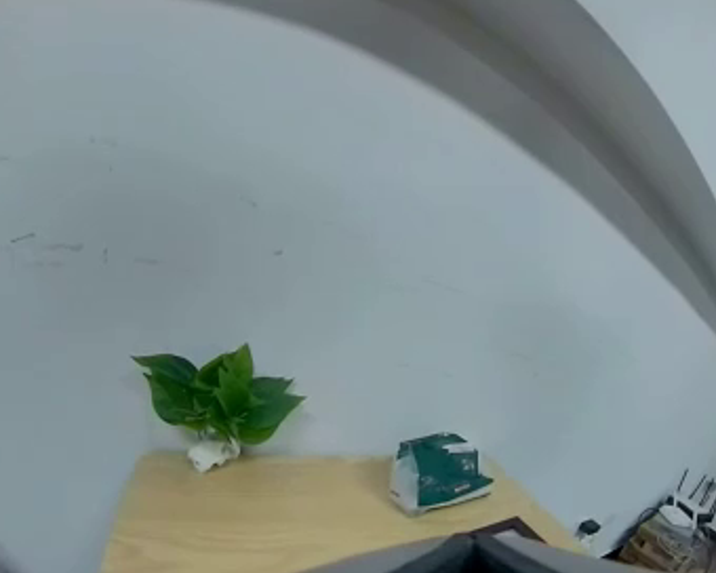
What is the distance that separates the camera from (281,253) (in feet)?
1.523

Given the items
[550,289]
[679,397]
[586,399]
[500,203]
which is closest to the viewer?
[500,203]

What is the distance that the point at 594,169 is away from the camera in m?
0.568

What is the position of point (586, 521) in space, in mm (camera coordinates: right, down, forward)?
(802, 853, 742)

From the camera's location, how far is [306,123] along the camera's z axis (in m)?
0.454

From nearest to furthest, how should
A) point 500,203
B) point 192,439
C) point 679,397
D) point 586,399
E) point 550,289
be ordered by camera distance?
point 192,439, point 500,203, point 550,289, point 586,399, point 679,397

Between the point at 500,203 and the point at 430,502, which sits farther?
the point at 500,203

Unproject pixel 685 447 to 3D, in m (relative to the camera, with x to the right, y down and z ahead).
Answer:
(1.701, 0.775, 0.932)

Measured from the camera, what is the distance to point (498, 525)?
343 mm

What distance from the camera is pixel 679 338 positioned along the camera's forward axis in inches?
29.35

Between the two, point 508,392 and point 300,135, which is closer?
point 300,135

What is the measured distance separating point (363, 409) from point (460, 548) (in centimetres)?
45.1

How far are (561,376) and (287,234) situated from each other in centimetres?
63.2

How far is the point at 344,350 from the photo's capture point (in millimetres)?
493

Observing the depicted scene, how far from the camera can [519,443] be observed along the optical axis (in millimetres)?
598

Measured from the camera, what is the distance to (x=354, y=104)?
0.465m

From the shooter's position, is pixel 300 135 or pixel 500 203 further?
pixel 500 203

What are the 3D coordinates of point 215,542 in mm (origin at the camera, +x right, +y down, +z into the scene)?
(-179, 258, 286)

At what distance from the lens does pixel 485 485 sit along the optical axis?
0.403 metres

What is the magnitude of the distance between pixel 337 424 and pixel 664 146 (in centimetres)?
84.2

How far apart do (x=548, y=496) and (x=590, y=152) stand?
0.916 meters

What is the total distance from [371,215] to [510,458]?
0.600m

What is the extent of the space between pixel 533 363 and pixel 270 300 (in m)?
0.515
